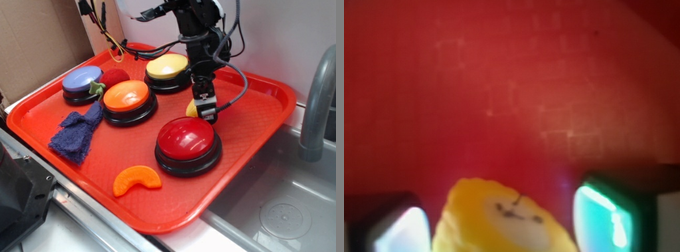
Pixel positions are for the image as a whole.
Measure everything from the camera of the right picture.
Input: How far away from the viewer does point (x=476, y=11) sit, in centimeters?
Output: Its depth is about 7.2 cm.
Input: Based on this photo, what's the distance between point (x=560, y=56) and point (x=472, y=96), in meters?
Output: Looks like 0.031 m.
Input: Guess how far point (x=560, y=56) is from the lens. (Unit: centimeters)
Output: 7.0 cm.
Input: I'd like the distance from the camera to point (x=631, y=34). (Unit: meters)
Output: Close to 0.069 m.
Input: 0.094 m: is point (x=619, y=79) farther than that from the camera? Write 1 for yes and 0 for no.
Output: 0
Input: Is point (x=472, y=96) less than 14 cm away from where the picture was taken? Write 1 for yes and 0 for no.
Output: 1
